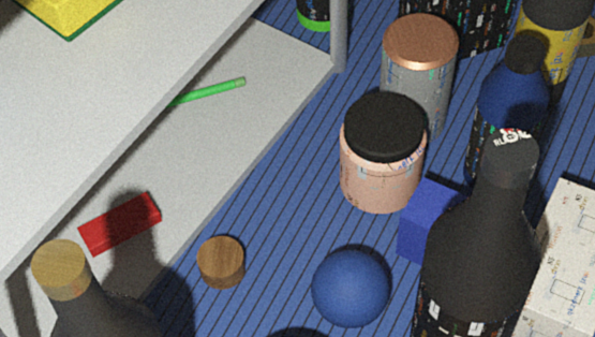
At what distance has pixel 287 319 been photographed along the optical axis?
784mm

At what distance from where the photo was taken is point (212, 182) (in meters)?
0.853

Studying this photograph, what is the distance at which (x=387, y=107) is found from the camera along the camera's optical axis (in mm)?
789

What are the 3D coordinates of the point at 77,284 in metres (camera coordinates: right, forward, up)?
(-0.120, 0.480, -0.063)

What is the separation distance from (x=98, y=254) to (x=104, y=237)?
1.9 centimetres

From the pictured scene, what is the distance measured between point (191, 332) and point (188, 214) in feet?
0.378

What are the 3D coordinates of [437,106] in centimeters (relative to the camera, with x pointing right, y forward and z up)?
(12.9, 83.5, 5.7)

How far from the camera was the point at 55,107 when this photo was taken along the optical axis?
0.663 m

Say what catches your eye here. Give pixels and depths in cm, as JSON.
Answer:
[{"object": "box", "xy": [574, 269], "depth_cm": 72.5}, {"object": "bottle", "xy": [508, 99], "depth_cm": 74.0}]

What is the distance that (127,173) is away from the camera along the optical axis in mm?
863

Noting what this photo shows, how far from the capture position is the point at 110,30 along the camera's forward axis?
704mm

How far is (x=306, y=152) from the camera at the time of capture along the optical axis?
883 mm

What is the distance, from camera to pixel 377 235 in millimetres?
828
